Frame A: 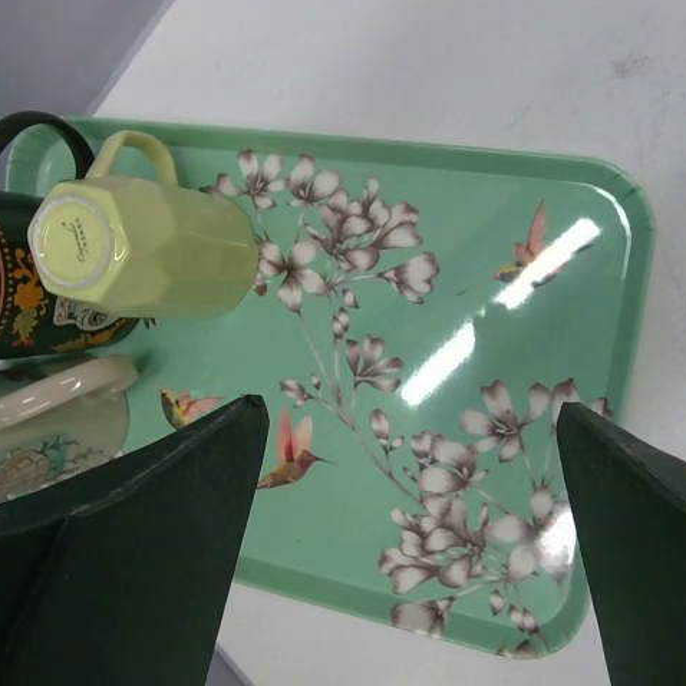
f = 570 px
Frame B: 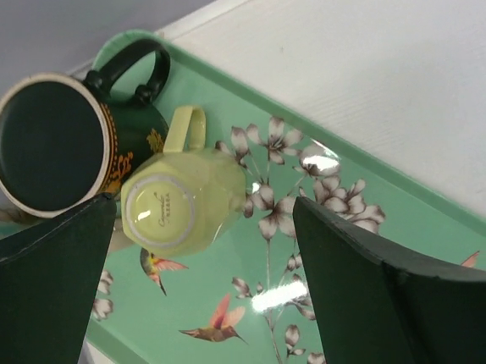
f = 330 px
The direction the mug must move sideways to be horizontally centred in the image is right.
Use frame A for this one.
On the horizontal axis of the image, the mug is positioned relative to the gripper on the left.
